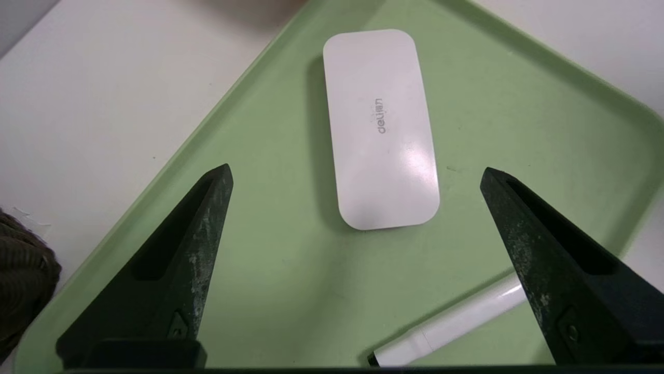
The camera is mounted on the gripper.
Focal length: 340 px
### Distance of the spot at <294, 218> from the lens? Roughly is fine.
Maybe 0.22 m.

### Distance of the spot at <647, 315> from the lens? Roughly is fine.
Maybe 0.06 m.

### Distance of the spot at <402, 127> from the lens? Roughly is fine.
Maybe 0.20 m.

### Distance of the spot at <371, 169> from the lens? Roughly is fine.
Maybe 0.20 m.

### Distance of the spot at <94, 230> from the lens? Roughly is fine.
Maybe 0.23 m.

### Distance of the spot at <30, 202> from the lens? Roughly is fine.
Maybe 0.24 m.

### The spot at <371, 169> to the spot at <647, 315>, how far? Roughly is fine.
It comes to 0.14 m.

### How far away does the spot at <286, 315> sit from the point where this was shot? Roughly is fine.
I'd say 0.21 m.

